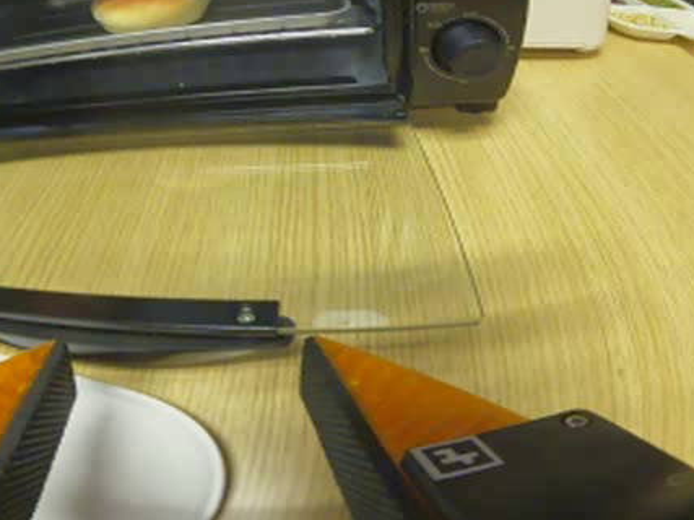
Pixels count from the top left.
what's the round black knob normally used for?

adjusting the appliance's setting

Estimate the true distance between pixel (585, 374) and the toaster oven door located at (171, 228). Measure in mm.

I get 198 mm.

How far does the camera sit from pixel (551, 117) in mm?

Pixel (551, 117) sits about 296 mm away.

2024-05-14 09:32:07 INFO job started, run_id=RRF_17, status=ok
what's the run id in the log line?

RRF_17

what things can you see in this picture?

toaster oven, bread roll, plate, wooden table, gripper fingers

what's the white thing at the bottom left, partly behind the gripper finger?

a white plate

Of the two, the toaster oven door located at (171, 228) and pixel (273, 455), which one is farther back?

The toaster oven door located at (171, 228) is further.

